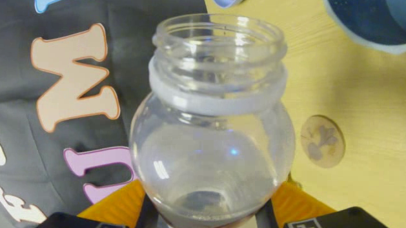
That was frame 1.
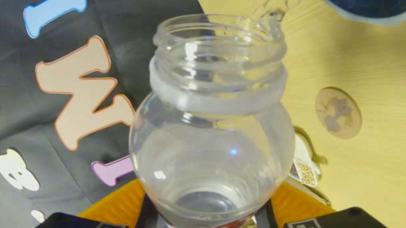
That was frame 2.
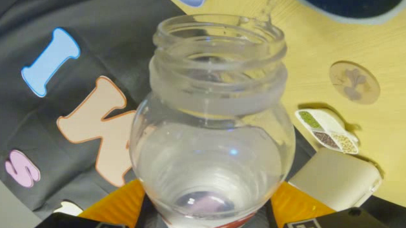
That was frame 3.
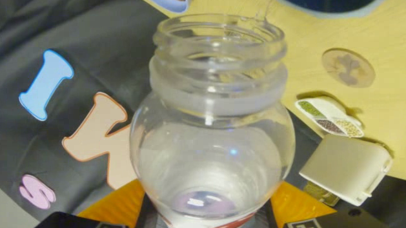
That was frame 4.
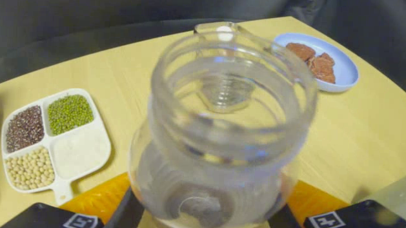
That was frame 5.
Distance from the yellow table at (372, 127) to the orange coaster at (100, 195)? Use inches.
About 15.7 inches
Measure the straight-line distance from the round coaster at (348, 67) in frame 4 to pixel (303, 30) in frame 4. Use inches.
About 4.1 inches
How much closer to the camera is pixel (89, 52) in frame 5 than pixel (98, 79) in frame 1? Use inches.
5.4 inches
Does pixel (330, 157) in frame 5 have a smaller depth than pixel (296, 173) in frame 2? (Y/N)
Y
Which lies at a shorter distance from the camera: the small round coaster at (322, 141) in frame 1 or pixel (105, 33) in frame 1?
The small round coaster at (322, 141) in frame 1
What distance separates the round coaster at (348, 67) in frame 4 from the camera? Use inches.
About 10.8 inches
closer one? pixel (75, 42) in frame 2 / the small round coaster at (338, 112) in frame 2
The small round coaster at (338, 112) in frame 2
